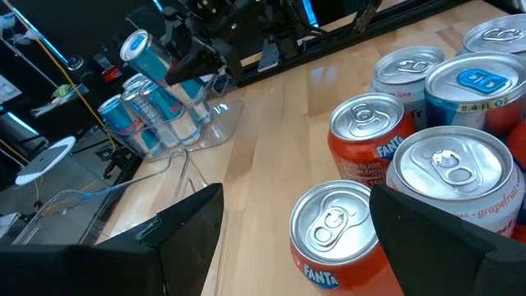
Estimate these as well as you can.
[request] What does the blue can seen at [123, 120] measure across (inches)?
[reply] 2.1 in
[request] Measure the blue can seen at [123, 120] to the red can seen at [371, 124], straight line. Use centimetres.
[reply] 48.5 cm
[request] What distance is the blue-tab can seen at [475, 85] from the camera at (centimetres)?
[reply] 16.1 cm
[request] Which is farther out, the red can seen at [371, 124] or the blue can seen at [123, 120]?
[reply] The blue can
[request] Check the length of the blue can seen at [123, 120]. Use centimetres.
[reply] 14.5 cm
